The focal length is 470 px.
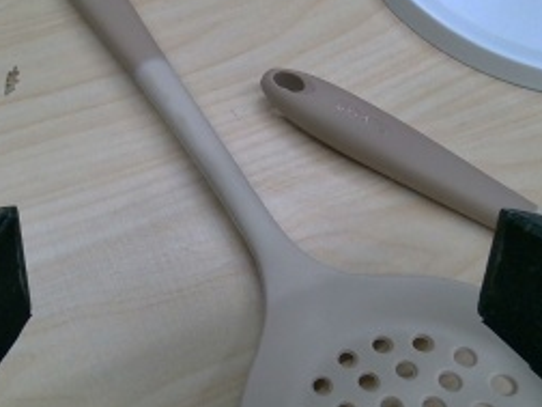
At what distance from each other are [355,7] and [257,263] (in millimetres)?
144

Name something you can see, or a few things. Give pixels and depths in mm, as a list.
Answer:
- skimmer [368,397]: 149 mm

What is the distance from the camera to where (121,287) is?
0.558 feet

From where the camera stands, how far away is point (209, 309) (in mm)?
170

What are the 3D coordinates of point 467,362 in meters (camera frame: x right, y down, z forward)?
(0.062, 0.051, 0.153)

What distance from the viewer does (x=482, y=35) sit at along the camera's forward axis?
225mm

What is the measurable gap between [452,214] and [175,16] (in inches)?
6.14

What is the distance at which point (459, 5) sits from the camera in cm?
23.2

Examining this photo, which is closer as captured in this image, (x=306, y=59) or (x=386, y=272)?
(x=386, y=272)

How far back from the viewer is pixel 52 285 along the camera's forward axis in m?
0.17

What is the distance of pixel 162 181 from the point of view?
0.19 metres

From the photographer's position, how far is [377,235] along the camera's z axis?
19.0 cm

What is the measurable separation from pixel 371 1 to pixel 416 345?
0.553 feet

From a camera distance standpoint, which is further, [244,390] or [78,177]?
[78,177]

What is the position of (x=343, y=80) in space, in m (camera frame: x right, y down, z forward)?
(0.032, -0.056, 0.220)

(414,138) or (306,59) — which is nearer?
(414,138)

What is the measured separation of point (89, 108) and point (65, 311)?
0.294 feet

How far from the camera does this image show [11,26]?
21.6 centimetres
